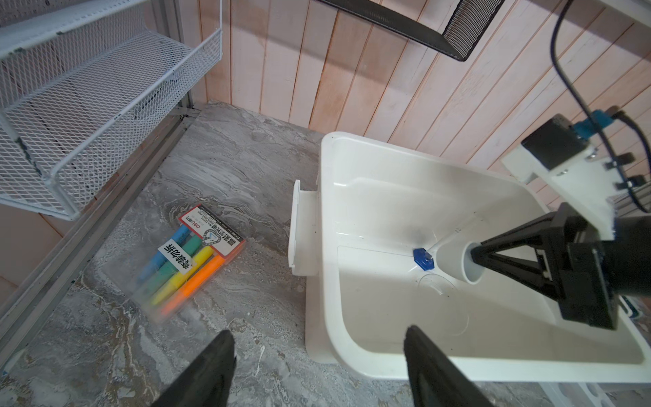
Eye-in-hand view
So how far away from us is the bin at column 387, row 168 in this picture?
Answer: ~31cm
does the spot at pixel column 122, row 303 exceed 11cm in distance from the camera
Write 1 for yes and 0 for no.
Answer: 1
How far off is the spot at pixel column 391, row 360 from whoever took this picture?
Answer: ~15cm
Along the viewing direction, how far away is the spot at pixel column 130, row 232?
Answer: ~32cm
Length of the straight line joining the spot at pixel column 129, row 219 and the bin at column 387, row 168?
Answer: ~37cm
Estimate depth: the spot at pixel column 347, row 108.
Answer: ~53cm
